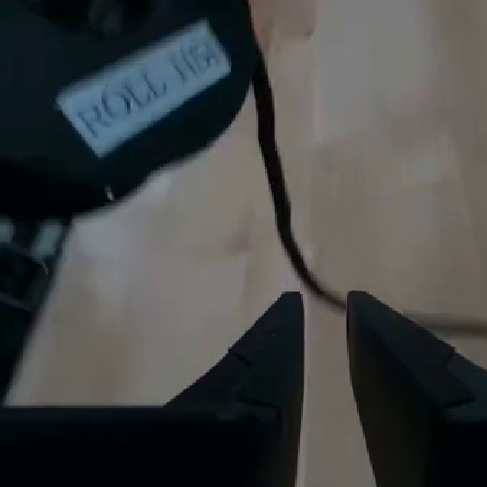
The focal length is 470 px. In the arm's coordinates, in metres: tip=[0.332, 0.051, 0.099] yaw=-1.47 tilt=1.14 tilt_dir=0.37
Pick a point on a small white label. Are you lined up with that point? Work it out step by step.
Small white label: at (118, 101)
Spot straight below the gripper: (443, 434)
Gap right in the picture ≈ -0.008 m
Gap up in the picture ≈ 0.011 m
Picture right, in the arm's axes = (cos(yaw), sin(yaw)) = (cos(-1.47), sin(-1.47)) = (0.101, -0.995)
Picture up, in the arm's axes = (-sin(yaw), cos(yaw)) = (0.995, 0.101)
Move = gap right · picture right + gap up · picture up = -0.008 · (0.101, -0.995) + 0.011 · (0.995, 0.101) = (0.010, 0.009) m
Target = tip + move = (0.332, 0.051) + (0.010, 0.009) = (0.342, 0.060) m
Distance to move = √(0.010² + 0.009²) = 0.013 m
Lined up (within 0.02 m)? 0.013 < 0.02, so yes
